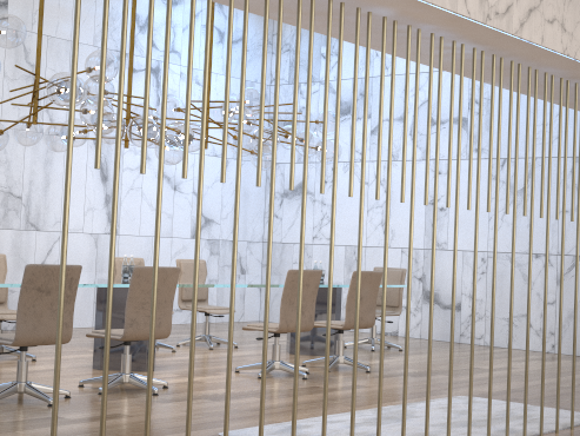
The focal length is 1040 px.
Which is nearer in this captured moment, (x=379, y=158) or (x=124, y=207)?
(x=379, y=158)

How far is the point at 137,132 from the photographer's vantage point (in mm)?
9060

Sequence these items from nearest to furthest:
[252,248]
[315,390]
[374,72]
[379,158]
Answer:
[379,158]
[315,390]
[374,72]
[252,248]

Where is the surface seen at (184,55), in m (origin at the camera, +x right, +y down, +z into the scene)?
(-1.55, -2.36, 15.16)

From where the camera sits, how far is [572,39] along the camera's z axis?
6.74 metres

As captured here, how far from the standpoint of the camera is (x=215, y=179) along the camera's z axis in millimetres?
15723

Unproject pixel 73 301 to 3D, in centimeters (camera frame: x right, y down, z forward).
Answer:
(-158, 60, 762)

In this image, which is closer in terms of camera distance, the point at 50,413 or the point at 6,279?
the point at 50,413

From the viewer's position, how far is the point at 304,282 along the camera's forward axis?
31.5ft

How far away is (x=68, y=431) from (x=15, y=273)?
11.0 feet

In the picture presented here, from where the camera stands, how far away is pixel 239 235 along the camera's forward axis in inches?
636

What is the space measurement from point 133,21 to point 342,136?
20.9 ft

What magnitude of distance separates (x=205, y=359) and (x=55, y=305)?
11.3 ft

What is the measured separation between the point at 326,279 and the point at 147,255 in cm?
356

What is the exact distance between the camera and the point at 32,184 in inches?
518

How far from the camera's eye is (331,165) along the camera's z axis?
1579cm

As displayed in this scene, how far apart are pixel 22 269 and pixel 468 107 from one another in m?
6.31

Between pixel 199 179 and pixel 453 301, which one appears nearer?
pixel 199 179

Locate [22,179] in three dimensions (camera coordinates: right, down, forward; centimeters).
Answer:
(-335, -48, 1305)

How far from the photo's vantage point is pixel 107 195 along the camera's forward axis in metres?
14.1

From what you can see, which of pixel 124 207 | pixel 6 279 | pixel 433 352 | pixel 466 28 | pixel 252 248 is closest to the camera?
pixel 466 28

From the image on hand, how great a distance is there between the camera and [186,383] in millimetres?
8878

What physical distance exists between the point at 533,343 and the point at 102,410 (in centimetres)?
1021
